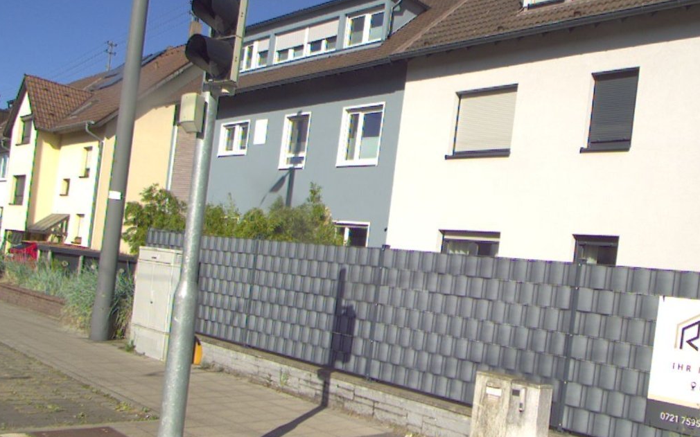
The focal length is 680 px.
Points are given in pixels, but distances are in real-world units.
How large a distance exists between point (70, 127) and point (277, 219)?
18.8 m

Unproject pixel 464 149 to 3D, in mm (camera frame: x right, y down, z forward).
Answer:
(2502, -1436, 14891)

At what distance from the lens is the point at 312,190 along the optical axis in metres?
16.5

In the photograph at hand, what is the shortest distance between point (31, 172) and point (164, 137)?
21.8 ft

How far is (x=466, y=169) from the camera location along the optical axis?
1454cm

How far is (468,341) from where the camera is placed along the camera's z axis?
6.54 meters

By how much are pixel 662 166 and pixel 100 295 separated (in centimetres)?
955

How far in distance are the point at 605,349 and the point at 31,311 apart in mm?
13671

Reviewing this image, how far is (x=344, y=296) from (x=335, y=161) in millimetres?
10433

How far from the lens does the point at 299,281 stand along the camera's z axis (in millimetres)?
8757

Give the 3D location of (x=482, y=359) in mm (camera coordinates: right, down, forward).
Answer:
(1269, 1292, 6364)

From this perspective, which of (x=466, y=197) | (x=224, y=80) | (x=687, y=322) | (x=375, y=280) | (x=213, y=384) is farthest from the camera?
(x=466, y=197)

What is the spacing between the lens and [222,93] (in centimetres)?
446

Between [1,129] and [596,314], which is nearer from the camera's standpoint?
[596,314]

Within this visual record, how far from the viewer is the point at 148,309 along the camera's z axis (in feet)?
34.8

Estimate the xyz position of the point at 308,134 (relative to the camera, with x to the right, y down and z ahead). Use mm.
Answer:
(-1074, -2156, 19287)

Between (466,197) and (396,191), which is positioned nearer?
(466,197)

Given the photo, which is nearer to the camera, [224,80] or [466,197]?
[224,80]

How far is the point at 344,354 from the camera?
7820 mm

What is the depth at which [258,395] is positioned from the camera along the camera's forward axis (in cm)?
844

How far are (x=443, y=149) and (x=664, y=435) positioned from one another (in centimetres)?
1067

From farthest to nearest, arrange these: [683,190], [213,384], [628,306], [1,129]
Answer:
[1,129]
[683,190]
[213,384]
[628,306]

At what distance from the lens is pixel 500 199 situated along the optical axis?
1372cm
